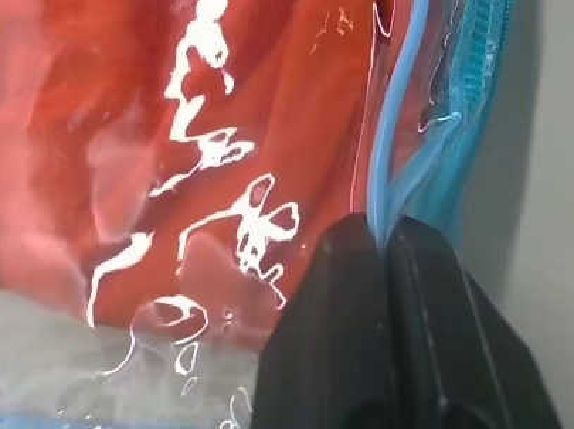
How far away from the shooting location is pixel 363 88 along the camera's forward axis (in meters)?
0.115

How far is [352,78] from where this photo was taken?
0.116 meters

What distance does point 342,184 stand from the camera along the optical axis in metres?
0.113

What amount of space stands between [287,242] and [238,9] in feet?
0.190

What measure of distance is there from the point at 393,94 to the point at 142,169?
0.209 feet

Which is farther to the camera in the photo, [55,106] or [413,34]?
[55,106]

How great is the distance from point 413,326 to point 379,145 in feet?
0.130

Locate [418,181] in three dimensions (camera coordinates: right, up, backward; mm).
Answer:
(23, 6, -98)

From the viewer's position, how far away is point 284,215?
0.115 metres

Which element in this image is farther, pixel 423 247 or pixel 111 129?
pixel 111 129

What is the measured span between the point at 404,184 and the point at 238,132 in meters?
0.046

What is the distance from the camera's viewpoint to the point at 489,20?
0.374 ft

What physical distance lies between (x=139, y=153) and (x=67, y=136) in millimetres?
26

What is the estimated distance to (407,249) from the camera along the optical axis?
2.95 inches

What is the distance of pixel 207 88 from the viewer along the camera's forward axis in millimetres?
131

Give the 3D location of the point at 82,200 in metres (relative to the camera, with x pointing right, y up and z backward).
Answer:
(-0.050, 0.004, -0.144)

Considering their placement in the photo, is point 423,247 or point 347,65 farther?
point 347,65

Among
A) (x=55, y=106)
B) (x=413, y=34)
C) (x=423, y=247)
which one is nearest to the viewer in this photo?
(x=423, y=247)

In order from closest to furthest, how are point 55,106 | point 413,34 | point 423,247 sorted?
1. point 423,247
2. point 413,34
3. point 55,106

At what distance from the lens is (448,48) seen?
0.110 metres

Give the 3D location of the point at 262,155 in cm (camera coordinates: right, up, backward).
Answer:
(-0.5, 1.3, -12.1)

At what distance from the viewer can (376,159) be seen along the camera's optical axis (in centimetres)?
9.4

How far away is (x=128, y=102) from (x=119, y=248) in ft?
0.119
